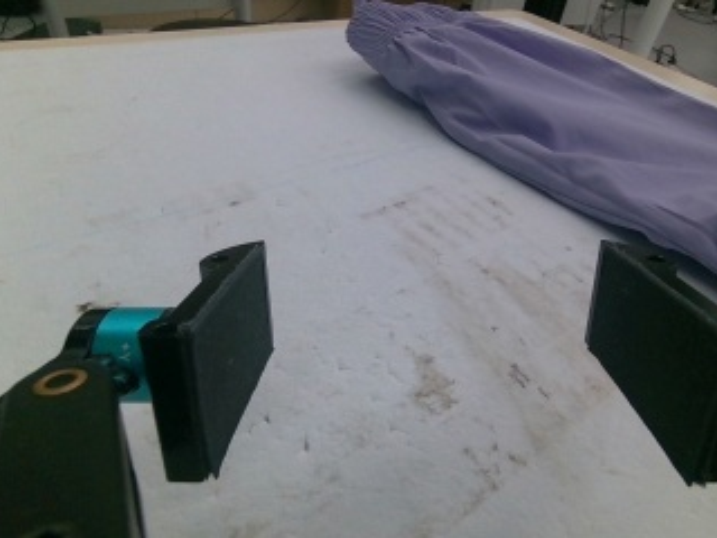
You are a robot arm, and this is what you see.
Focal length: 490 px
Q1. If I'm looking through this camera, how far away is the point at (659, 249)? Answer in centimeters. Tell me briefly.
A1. Somewhere near 22.5 cm.

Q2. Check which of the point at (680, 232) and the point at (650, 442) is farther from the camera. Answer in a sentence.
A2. It's the point at (680, 232).

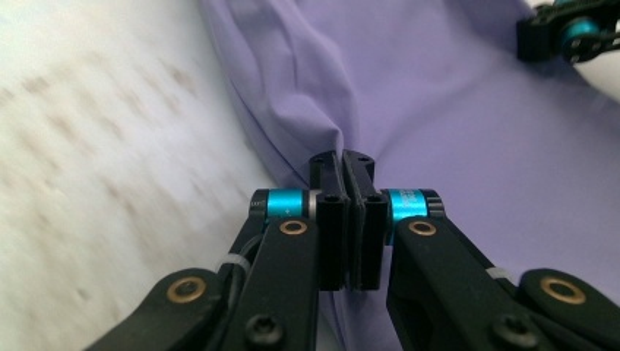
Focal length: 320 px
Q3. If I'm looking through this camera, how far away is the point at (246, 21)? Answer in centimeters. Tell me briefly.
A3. Somewhere near 12.9 cm.

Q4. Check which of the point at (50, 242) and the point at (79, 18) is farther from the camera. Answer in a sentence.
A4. It's the point at (79, 18).

